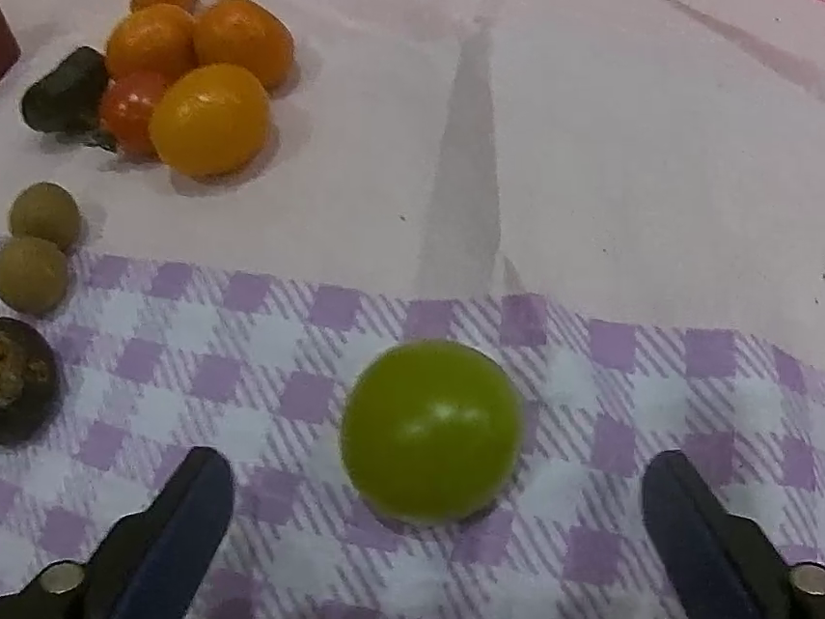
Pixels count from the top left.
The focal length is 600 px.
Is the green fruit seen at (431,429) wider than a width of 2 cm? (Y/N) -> Y
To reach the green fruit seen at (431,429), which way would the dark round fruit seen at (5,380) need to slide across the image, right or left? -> right
